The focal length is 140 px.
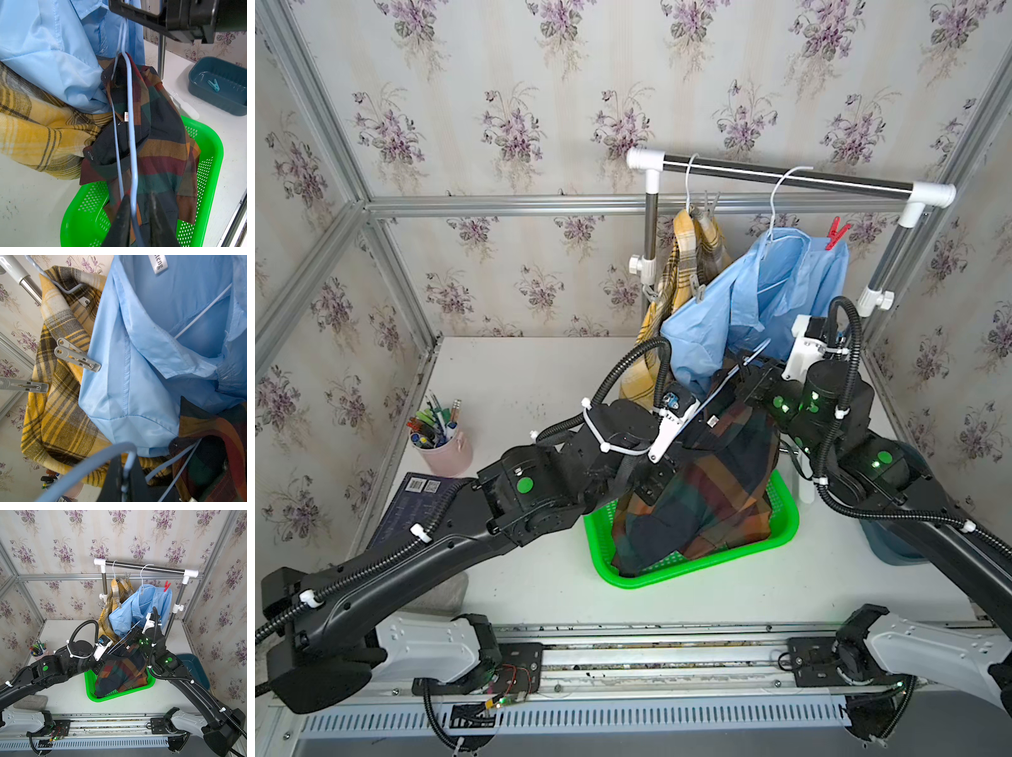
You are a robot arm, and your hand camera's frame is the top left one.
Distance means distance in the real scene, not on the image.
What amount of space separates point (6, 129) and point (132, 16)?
15.5 centimetres

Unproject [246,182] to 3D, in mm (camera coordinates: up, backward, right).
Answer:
(-154, -345, 338)

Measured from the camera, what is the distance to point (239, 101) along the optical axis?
1.514 feet

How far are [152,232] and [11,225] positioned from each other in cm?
52.0

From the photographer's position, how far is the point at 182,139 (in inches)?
11.33

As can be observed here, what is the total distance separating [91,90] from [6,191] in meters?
0.446

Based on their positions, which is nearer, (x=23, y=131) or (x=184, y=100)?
(x=23, y=131)

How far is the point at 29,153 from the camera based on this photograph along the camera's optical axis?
0.177 meters

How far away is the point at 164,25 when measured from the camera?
117mm

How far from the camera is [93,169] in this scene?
25.6cm

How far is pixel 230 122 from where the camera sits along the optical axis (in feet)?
1.413

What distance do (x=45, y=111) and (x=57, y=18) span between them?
11.2cm

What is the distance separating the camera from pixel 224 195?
1.127ft

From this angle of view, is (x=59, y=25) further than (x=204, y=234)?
No

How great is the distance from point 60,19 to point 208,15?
0.181 m

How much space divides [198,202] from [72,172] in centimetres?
26.4

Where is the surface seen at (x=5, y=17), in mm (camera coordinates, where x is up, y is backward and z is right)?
(99, -154, -116)

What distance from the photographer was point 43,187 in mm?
455

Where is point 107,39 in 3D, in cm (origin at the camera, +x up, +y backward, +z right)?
(21.6, -38.8, -4.2)

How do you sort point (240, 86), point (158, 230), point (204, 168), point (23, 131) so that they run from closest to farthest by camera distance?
1. point (158, 230)
2. point (23, 131)
3. point (204, 168)
4. point (240, 86)

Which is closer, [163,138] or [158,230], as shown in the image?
[158,230]

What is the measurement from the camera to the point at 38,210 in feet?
1.396

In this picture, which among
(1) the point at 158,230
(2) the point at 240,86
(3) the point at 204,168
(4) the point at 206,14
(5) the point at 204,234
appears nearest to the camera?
(1) the point at 158,230
